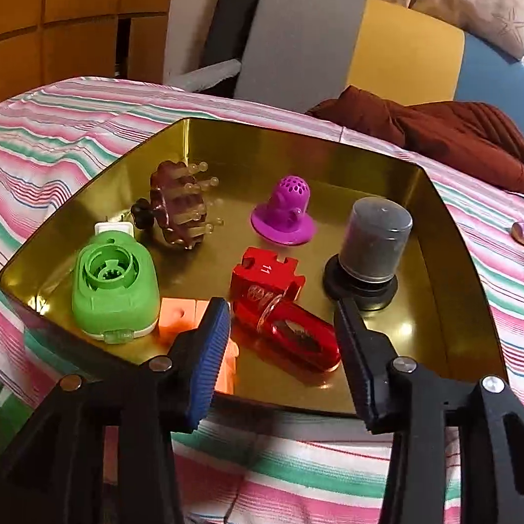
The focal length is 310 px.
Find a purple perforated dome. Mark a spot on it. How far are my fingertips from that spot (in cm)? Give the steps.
Where the fingertips would meet: pixel (280, 303), depth ≈ 13.1 cm
Purple perforated dome: pixel (286, 213), depth ≈ 24.6 cm
Forward = object depth − fingertip depth = 24.6 − 13.1 = 11.5 cm
Right of the fingertips ≈ 0.4 cm
Down from the fingertips ≈ -4.2 cm
Total distance = √(forward² + right² + down²) = √(11.5² + 0.4² + (-4.2)²) = 12.2 cm
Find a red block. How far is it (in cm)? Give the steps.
Position in the image: (265, 274)
Opposite edges: (232, 273), (294, 273)
Apparent size = 294 − 232 = 62 px
Actual size ≈ 4.1 cm
Depth = focal length × actual size / apparent size = 310 × 4.1 / 62 = 20.5 cm
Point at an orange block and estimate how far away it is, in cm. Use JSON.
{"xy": [176, 315], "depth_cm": 15.4}
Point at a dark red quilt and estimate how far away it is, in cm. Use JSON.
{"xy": [439, 133], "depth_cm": 50.3}
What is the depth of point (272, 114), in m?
0.51
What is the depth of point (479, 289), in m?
0.16
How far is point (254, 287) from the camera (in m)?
0.18
